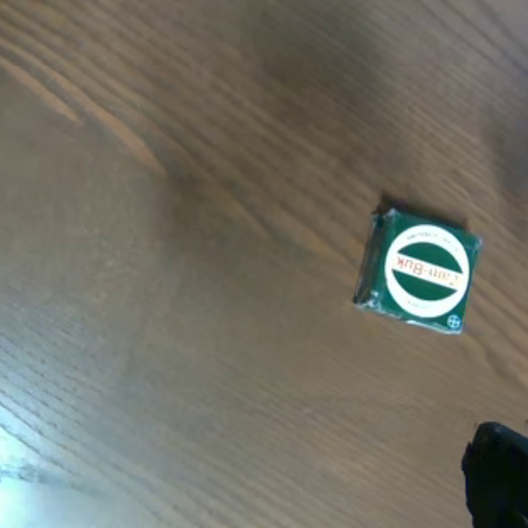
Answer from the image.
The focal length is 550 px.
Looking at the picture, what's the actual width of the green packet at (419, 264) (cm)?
6.5 cm.
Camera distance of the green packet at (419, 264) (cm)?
33.1 cm.
